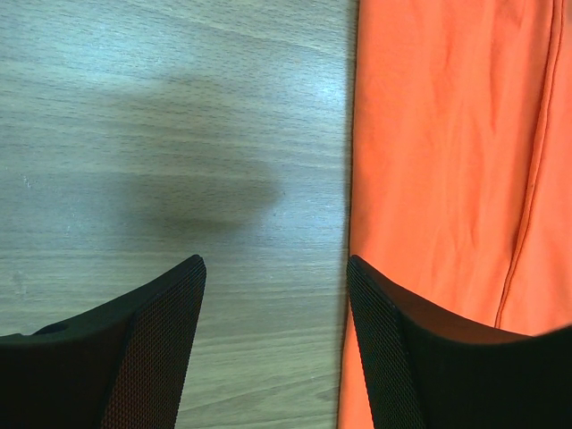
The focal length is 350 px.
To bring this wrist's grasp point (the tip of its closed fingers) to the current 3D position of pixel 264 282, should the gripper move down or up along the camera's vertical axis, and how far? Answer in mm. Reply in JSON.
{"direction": "down", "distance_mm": 21}

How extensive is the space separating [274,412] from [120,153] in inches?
7.57

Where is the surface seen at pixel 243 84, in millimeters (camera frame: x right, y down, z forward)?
(-21, -64, 166)

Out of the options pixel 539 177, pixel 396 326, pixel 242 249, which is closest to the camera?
pixel 396 326

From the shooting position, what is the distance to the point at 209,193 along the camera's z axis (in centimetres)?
17.7

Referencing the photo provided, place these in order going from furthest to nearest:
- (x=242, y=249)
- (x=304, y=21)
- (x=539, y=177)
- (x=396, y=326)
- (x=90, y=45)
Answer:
(x=539, y=177)
(x=242, y=249)
(x=304, y=21)
(x=90, y=45)
(x=396, y=326)

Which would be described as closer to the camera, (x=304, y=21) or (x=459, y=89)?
(x=304, y=21)

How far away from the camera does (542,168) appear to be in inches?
9.21

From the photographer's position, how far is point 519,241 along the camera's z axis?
25.1 cm

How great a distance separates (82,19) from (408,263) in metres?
0.22

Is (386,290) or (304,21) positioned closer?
(386,290)

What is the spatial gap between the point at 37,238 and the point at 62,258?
14mm

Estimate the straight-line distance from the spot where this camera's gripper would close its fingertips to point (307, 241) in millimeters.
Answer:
57

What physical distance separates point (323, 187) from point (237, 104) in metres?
0.07

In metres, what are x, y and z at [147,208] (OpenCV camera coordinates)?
(-0.069, -0.005, 0.170)

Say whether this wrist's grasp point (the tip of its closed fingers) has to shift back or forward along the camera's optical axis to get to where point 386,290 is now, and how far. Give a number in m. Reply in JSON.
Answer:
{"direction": "back", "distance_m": 0.049}

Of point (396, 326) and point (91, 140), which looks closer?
point (396, 326)

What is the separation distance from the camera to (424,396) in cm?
6.6

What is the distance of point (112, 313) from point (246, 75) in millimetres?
124

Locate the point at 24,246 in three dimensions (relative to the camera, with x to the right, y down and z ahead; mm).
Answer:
(-121, 12, 159)

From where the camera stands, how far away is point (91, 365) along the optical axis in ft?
0.21

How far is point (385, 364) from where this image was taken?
91 mm

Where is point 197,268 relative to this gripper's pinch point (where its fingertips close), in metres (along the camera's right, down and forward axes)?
(-0.029, 0.003, -0.013)

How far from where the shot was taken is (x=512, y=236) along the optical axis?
9.92 inches

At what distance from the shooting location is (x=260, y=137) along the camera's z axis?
6.94 inches

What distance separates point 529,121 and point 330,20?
0.15 meters

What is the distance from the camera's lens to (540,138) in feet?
0.74
